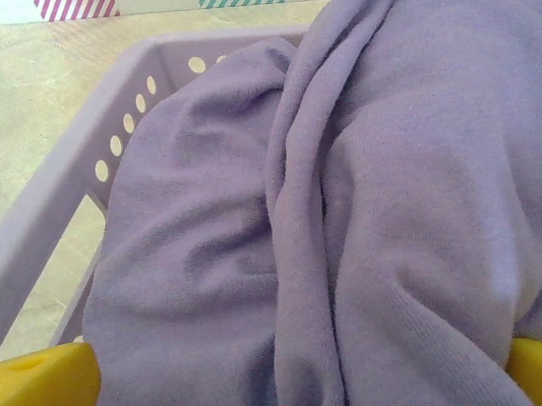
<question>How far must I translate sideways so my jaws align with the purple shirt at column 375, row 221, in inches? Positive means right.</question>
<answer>+0.6</answer>
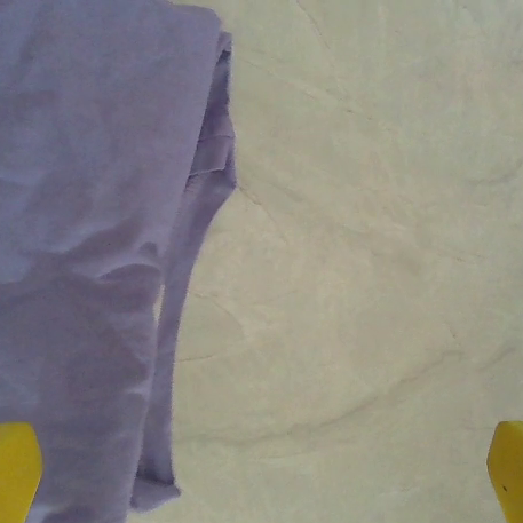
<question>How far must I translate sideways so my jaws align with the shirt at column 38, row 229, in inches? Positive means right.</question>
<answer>-3.7</answer>
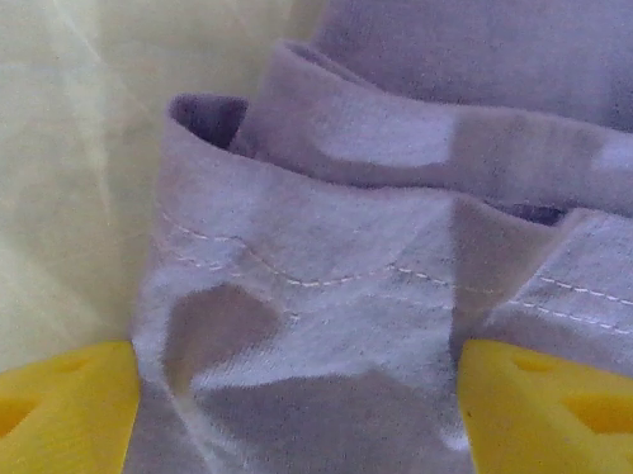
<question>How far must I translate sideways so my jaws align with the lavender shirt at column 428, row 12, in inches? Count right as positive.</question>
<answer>+0.8</answer>
